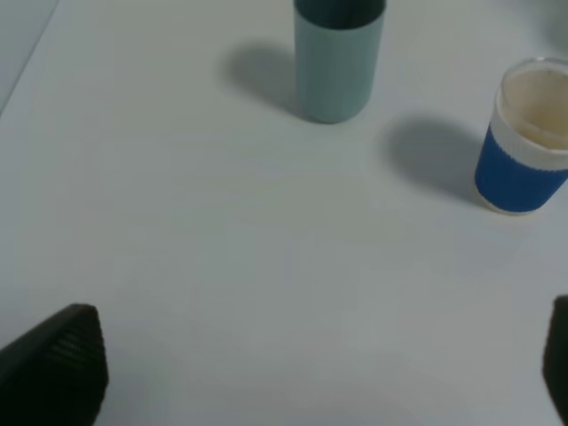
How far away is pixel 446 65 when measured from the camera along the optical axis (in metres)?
0.471

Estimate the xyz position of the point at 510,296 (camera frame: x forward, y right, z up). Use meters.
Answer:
(0.358, 0.146, -0.053)

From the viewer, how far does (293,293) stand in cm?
36.3

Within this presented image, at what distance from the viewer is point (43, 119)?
45.1cm

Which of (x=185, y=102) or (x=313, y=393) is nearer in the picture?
(x=313, y=393)

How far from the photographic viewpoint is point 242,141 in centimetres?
43.6

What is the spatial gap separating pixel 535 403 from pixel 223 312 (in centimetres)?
19.8

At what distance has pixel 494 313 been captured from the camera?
1.154ft

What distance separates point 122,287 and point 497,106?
272 mm

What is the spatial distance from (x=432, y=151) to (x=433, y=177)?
0.084ft

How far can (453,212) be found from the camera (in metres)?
0.395

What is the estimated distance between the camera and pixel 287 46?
1.620 ft

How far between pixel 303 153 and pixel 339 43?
9.3 centimetres

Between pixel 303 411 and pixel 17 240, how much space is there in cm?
23.5

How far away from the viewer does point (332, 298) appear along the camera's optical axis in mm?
360

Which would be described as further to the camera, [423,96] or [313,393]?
[423,96]

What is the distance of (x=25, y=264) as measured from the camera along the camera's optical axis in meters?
0.377

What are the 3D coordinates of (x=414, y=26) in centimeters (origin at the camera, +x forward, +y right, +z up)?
(49.9, 11.5, 17.5)

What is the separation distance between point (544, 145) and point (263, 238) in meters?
0.191

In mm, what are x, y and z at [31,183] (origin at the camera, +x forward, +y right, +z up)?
(415, -197, 25)
